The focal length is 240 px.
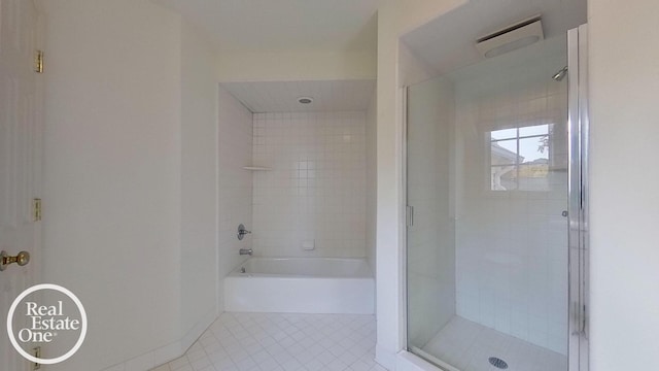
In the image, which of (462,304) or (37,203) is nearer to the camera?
(37,203)

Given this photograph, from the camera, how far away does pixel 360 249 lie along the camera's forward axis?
9.75 ft

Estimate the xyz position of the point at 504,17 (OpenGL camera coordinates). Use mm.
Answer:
(942, 908, -1304)

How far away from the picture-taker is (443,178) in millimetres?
2010

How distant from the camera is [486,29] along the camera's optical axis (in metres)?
1.40

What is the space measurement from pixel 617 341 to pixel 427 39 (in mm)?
1646

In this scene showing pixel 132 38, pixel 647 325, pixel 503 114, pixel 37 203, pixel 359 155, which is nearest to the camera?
pixel 647 325

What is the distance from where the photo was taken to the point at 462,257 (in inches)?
83.0

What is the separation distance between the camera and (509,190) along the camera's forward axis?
6.27 ft

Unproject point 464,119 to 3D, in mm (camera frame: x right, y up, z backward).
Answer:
(1161, 570, -2072)

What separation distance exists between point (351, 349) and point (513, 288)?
1336mm

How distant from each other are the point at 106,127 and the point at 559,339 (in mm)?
3164

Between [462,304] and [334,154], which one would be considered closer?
[462,304]

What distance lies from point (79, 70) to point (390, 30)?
6.04 ft

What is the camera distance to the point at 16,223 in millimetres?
1038

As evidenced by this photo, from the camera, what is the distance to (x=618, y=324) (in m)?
0.82

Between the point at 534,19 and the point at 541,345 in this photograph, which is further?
the point at 541,345

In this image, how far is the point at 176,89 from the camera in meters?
1.68

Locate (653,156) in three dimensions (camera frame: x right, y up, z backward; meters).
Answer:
(1.02, 0.09, -0.76)

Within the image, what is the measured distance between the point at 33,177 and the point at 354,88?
2240 millimetres

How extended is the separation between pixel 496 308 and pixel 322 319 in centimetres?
143

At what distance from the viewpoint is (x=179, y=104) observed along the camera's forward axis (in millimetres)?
1686

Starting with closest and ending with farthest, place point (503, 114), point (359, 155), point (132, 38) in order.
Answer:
point (132, 38) → point (503, 114) → point (359, 155)
